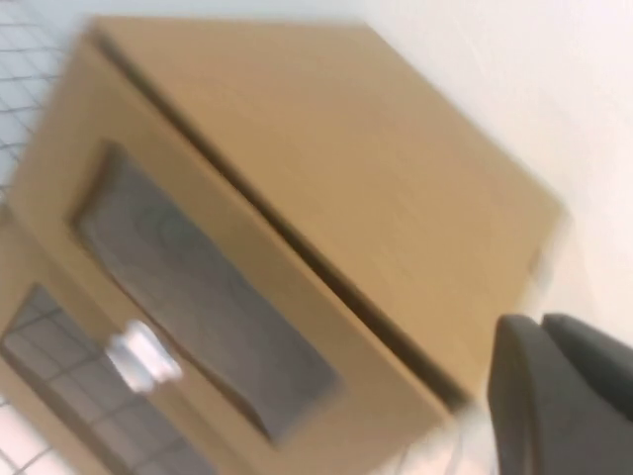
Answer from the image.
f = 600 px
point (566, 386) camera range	86 mm.
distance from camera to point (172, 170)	295 mm.
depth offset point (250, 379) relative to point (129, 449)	-78 mm.
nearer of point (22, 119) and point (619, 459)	Point (619, 459).
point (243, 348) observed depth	322 mm.
